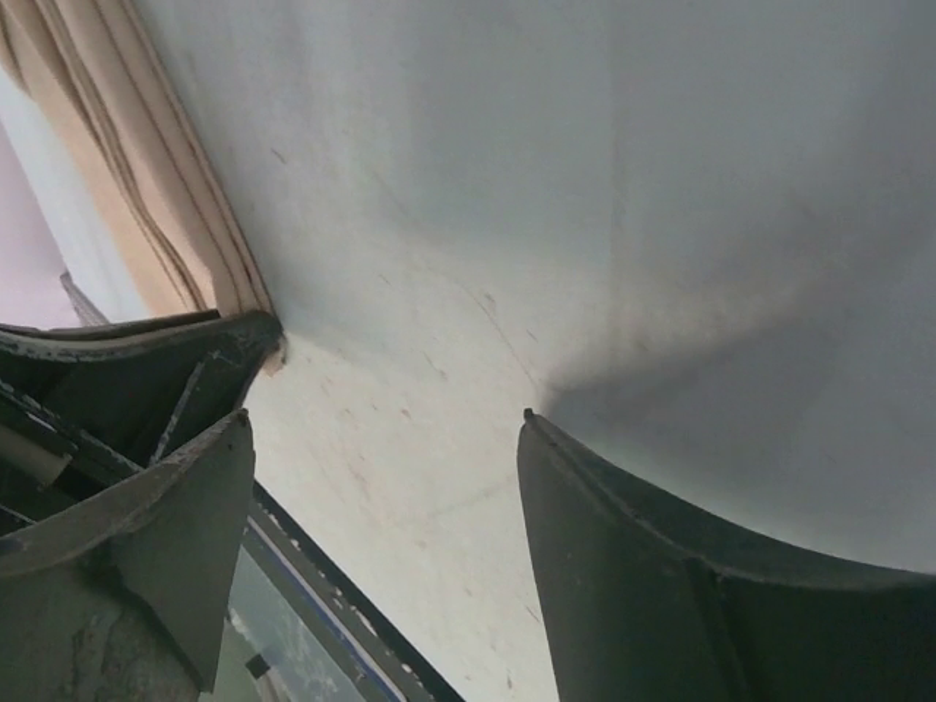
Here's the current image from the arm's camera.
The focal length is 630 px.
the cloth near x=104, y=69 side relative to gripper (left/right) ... left
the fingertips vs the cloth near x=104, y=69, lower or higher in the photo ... lower
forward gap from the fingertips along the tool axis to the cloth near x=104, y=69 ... 159 mm
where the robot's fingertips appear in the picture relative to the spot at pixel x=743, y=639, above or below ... above
